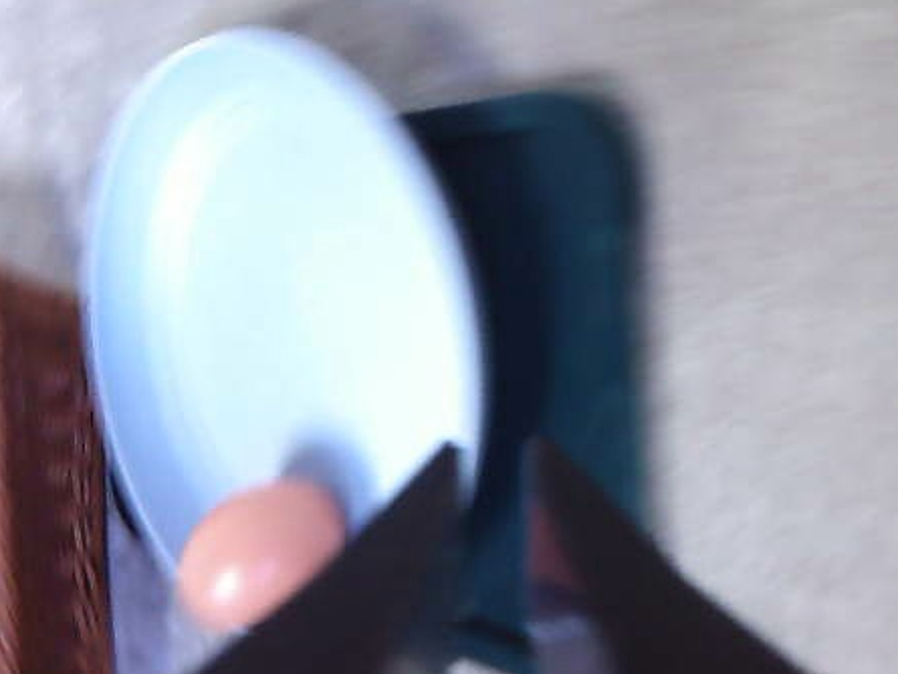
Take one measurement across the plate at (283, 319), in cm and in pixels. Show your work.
True size ≈ 14.8 cm
Edges: (211, 37), (317, 478)
Apparent size = √((317 − 211)² + (478 − 37)²) = 454 px
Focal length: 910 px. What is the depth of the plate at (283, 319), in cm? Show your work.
Distance from the camera = focal length × true size ÷ apparent size = 910 × 14.8 ÷ 454 = 29.7 cm
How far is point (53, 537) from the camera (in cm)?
38.7
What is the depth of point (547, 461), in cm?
11.5
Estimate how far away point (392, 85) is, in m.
0.281
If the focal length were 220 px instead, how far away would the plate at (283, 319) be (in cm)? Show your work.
Distance from the camera = focal length × true size ÷ apparent size = 220 × 14.8 ÷ 454 = 7.2 cm
